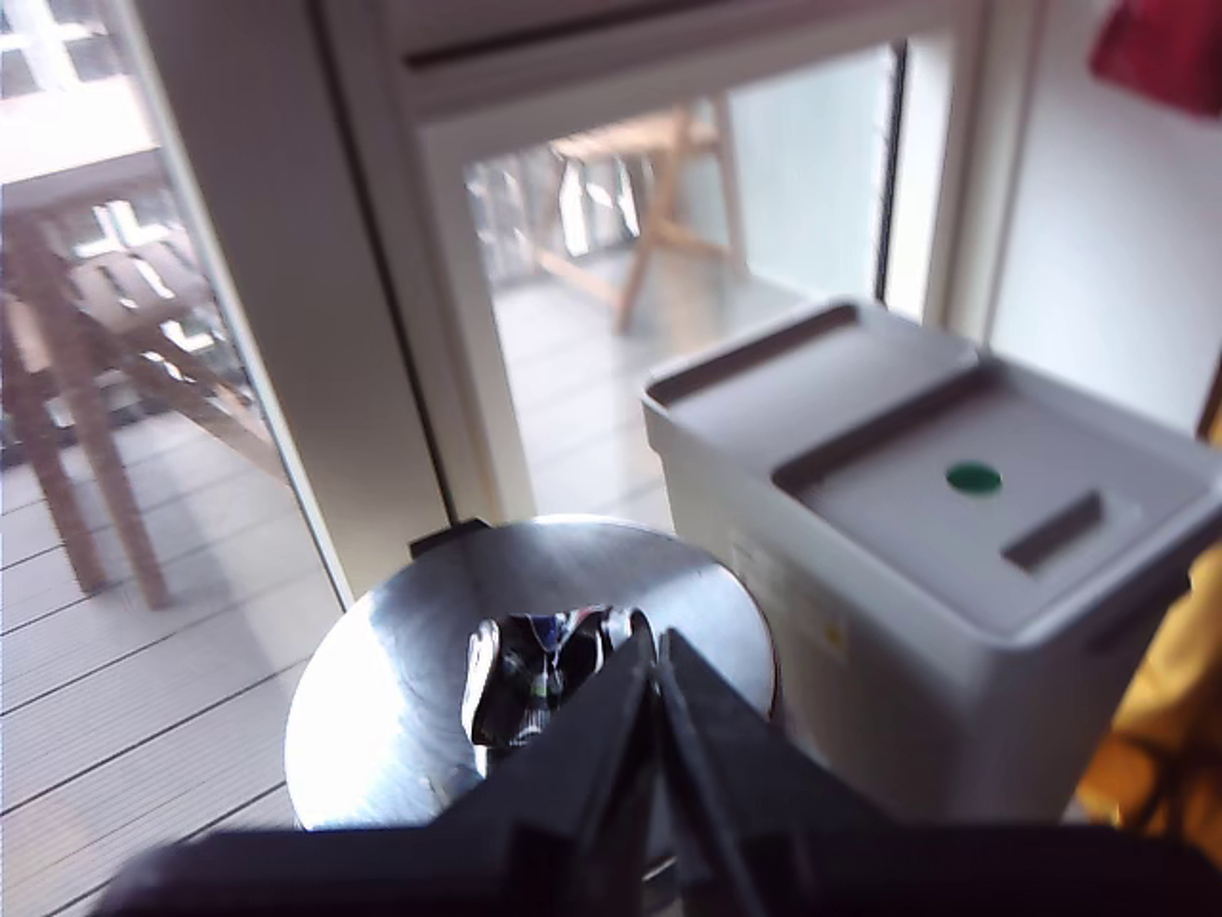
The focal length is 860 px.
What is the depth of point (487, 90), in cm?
62.8
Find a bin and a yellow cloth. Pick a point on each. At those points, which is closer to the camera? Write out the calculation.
Bin: at (961, 535), depth ≈ 55.6 cm
Yellow cloth: at (1152, 782), depth ≈ 109.7 cm
Comparison: 55.6 < 109.7
Closer: bin
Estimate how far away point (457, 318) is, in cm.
68.3
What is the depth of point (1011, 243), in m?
1.02
